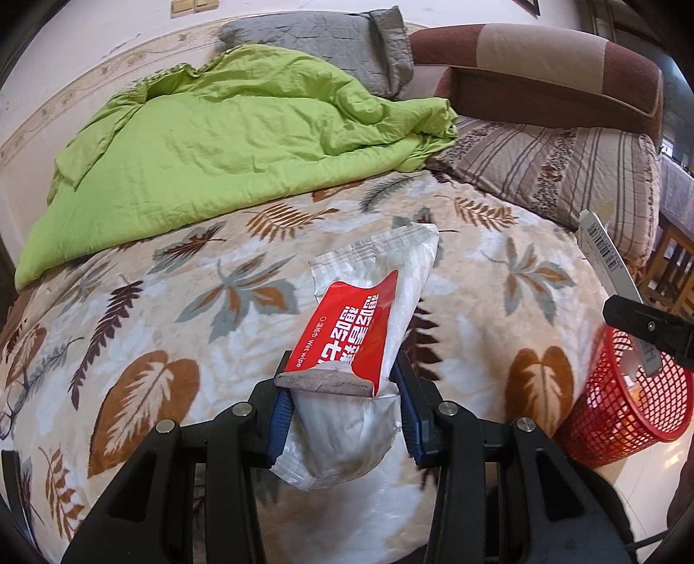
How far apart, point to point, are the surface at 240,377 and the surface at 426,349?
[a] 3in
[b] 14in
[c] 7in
c
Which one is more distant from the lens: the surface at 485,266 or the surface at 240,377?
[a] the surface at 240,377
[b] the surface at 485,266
b
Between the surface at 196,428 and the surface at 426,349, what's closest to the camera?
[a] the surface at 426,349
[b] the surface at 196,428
b
